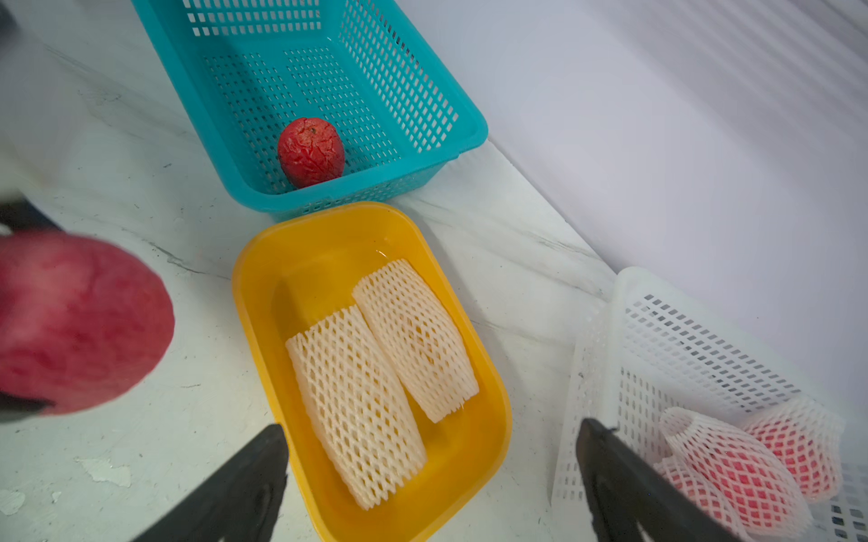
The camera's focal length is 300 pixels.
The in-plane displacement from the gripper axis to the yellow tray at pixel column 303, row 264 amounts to 13.0 cm to the left and 5.0 cm down.
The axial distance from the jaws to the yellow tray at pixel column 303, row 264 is 21.3 cm.
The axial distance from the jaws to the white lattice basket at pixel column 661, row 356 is 21.2 cm.
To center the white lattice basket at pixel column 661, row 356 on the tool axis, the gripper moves 26.9 cm to the right and 16.0 cm down.
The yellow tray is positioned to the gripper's left.
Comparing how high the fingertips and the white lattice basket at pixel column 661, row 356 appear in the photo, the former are lower.
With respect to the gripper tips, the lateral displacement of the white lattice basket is 26.9 cm to the right.
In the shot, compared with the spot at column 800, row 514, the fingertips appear higher.
